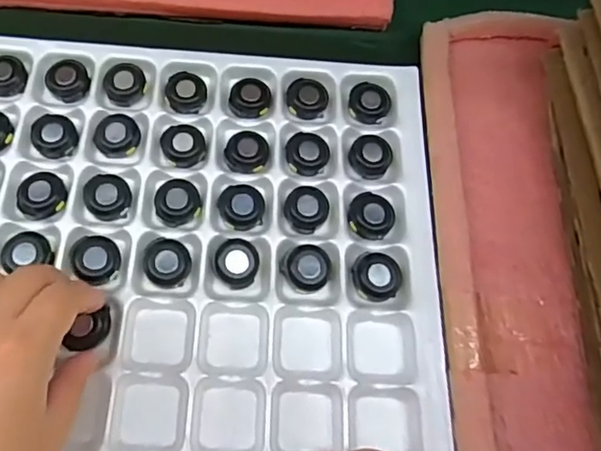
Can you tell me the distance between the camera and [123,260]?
1.182 ft

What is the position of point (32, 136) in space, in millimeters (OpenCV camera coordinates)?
(-183, -62, 368)

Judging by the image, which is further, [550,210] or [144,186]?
[550,210]

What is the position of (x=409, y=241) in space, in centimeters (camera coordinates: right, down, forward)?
(6.9, 0.7, 38.2)

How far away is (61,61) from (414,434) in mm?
333

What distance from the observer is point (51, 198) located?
1.167ft

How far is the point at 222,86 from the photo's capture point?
15.75 inches

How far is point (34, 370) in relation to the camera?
25.8 centimetres

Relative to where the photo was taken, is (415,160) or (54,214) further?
(415,160)

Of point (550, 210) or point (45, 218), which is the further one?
point (550, 210)

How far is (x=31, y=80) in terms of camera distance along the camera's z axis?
381 millimetres

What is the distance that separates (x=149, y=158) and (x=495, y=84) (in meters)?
0.27

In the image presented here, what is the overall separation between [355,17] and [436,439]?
0.975ft

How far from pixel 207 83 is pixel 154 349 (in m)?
0.18

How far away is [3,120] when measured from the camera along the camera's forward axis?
369 millimetres

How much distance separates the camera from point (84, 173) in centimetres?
36.6

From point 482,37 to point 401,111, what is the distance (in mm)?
103

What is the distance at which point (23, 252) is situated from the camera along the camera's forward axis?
0.35 meters

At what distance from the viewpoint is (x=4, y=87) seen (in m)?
0.38

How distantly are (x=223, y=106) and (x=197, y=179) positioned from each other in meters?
0.06

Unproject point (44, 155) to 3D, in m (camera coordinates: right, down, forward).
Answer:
(-0.175, -0.049, 0.371)
